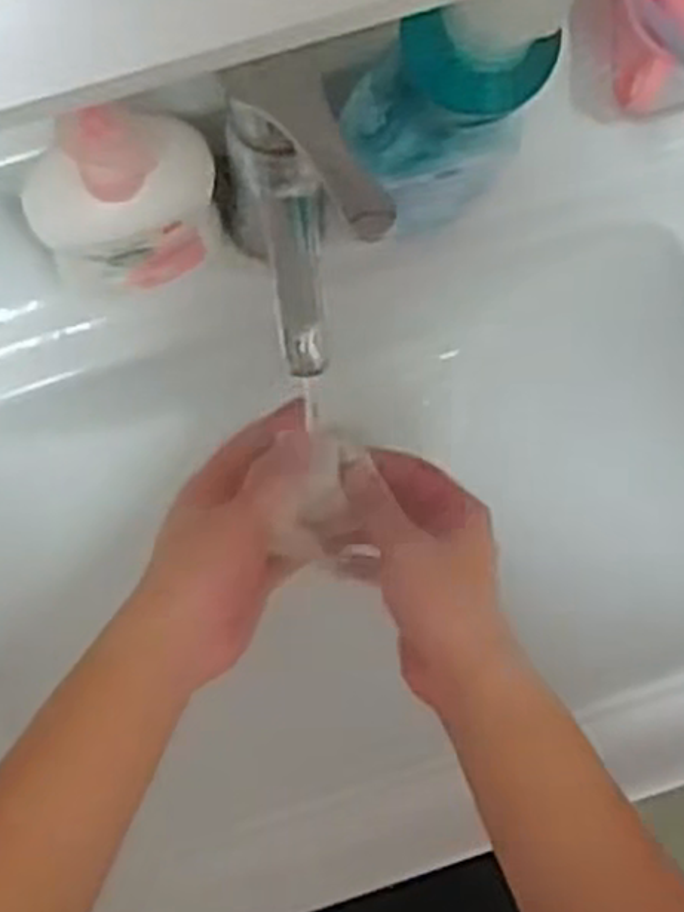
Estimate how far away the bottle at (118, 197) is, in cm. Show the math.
Edge pixels: (20, 196), (213, 196)
Physical span ≈ 9.9 cm
Span in the image = 213 − 20 = 193 px
Focal length ≈ 1090 px
Depth = focal length × physical span / span in the image = 1090 × 9.9 / 193 = 55.9 cm
